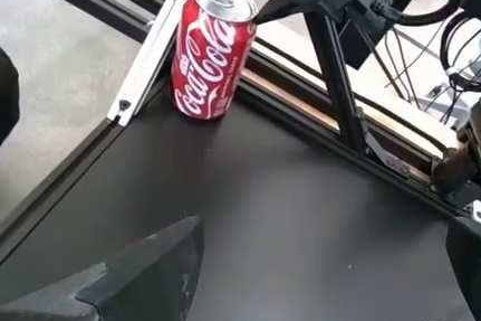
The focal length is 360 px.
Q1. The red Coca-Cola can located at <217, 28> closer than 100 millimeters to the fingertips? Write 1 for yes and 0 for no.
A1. 0

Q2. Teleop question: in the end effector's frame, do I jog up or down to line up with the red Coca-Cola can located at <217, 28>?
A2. up

